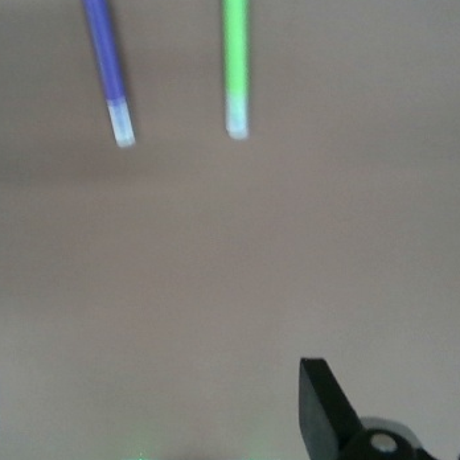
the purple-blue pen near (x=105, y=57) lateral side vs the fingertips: left
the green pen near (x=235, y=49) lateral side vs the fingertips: right
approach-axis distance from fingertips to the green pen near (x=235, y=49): 24 cm
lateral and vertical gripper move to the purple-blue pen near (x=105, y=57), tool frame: left: 5 cm, up: 13 cm
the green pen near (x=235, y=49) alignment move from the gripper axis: right: 5 cm, up: 14 cm
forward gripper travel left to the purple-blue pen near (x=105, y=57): 24 cm
